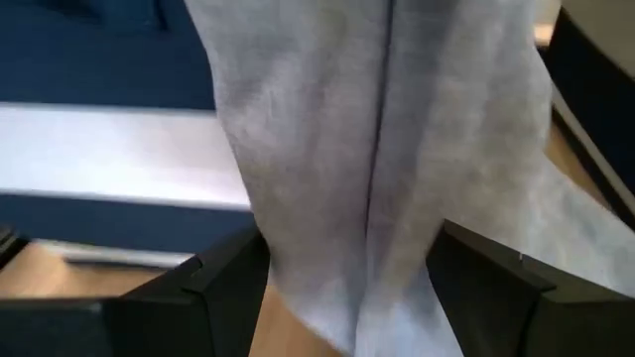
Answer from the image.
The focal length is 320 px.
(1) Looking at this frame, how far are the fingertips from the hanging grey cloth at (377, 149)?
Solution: ~0.030m
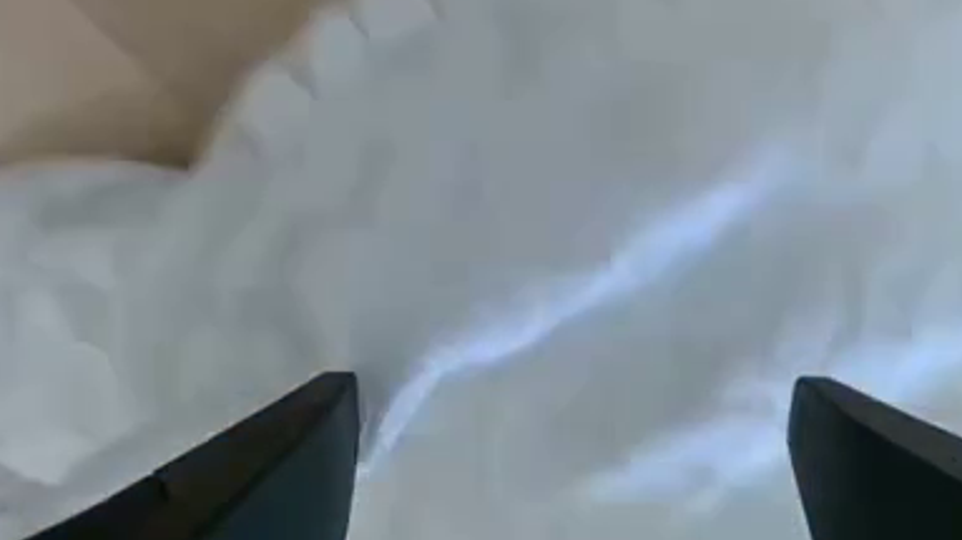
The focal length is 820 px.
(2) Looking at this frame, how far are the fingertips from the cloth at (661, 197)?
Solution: ~0.065m
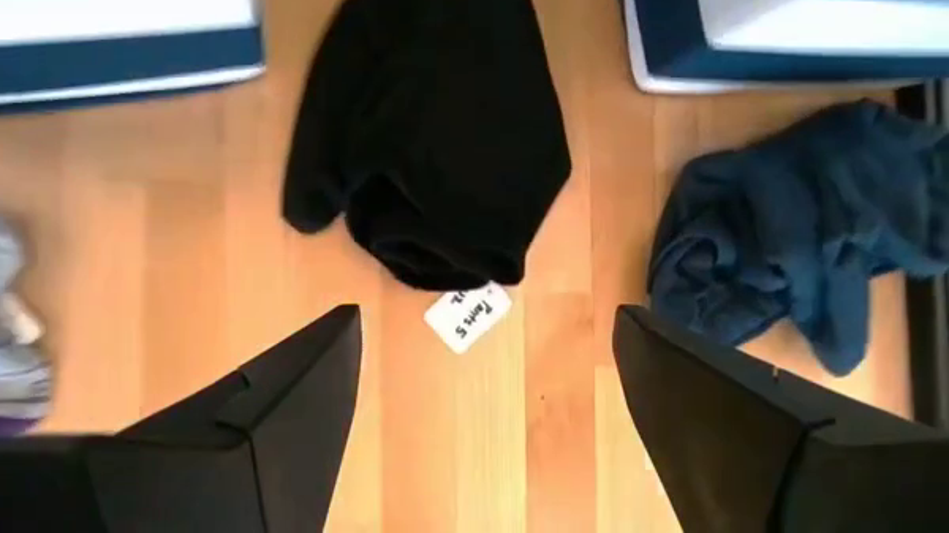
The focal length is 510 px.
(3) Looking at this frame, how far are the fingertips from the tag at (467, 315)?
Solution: ~0.233m
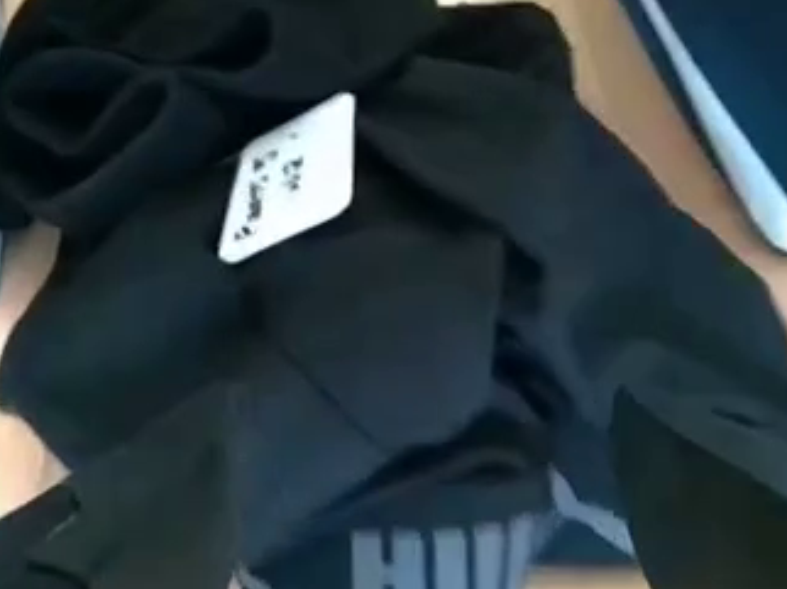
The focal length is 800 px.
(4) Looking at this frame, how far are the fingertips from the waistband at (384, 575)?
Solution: ~0.077m
